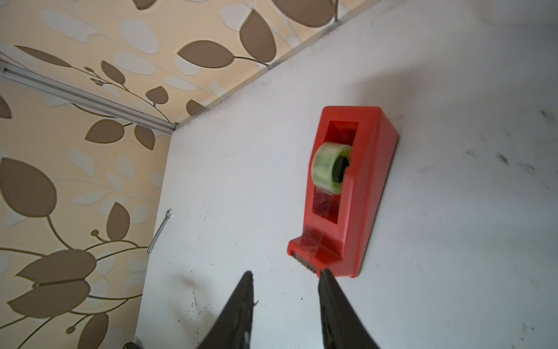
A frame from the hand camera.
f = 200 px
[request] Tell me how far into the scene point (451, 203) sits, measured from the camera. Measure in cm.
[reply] 17.0 centimetres
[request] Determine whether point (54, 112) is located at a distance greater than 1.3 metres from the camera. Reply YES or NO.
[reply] NO
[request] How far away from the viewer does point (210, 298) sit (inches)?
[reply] 14.2 inches
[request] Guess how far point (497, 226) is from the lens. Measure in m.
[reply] 0.151 metres
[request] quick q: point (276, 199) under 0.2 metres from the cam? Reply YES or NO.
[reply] NO
